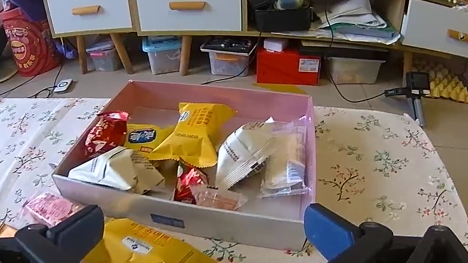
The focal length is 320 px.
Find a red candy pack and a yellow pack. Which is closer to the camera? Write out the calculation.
Red candy pack: at (106, 135), depth: about 33.4 cm
Yellow pack: at (148, 259), depth: about 21.1 cm
Compare the depths: 21.1 < 33.4
Closer to the camera: yellow pack
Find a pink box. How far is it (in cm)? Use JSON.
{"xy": [266, 221], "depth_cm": 24.2}
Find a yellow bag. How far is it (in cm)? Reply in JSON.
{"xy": [143, 139], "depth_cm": 35.6}
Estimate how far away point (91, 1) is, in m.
1.03
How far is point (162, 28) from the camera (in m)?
1.06
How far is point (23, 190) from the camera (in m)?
0.34
